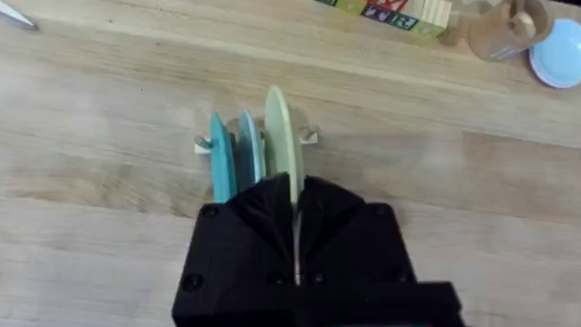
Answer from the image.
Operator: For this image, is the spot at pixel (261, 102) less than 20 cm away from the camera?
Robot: no
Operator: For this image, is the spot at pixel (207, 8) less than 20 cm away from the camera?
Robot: no
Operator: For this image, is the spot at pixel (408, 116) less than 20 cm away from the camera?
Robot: no
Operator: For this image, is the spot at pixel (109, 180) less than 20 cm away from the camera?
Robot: no
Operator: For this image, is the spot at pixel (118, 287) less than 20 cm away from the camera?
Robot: no
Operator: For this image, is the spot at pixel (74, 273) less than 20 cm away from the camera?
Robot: no
